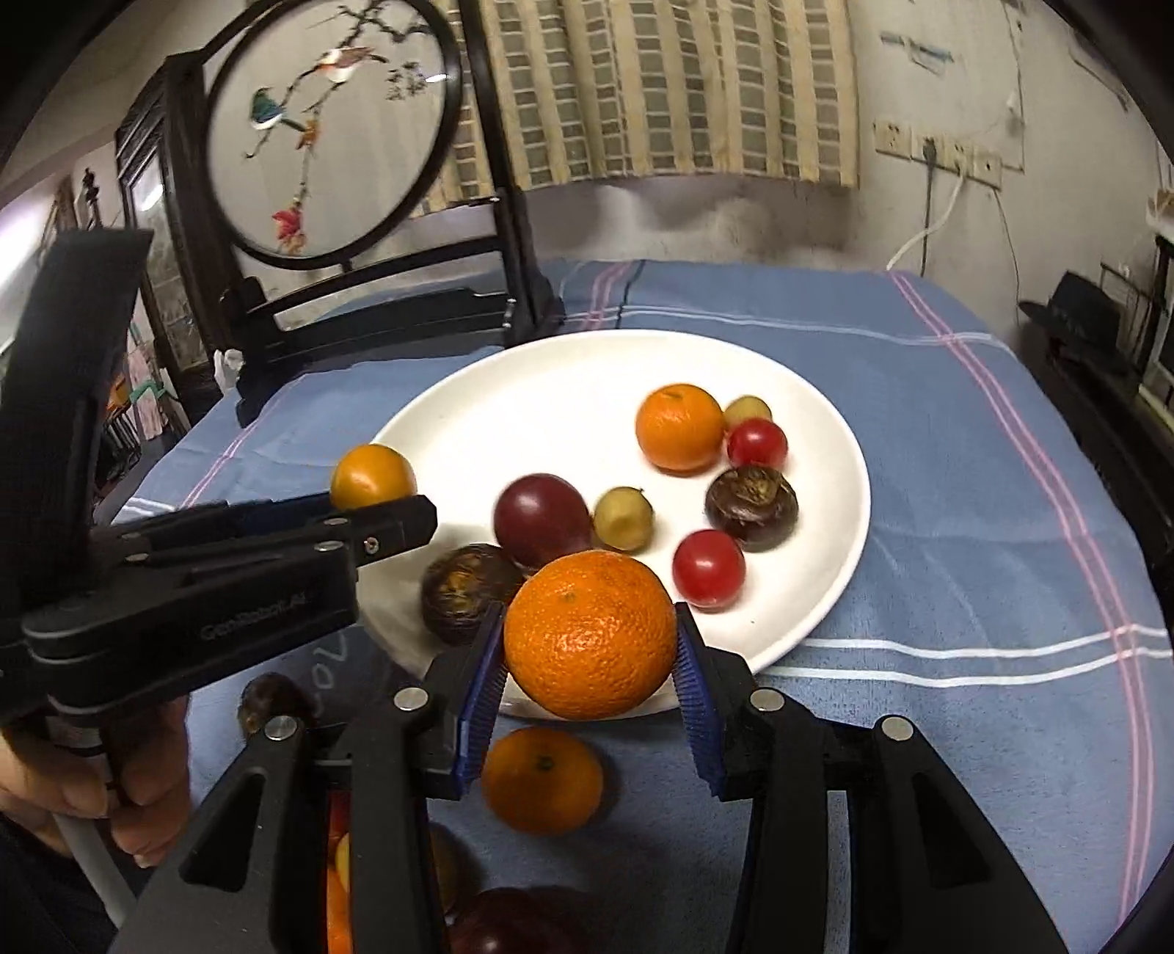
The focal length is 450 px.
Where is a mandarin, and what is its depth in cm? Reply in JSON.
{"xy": [588, 624], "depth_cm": 9.4}
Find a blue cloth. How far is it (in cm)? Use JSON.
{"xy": [972, 568], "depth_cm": 15.5}
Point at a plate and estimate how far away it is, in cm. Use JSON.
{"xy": [552, 405], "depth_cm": 28.3}
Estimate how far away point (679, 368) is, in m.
0.275
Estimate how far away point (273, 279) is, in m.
1.095
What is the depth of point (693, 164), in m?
0.680
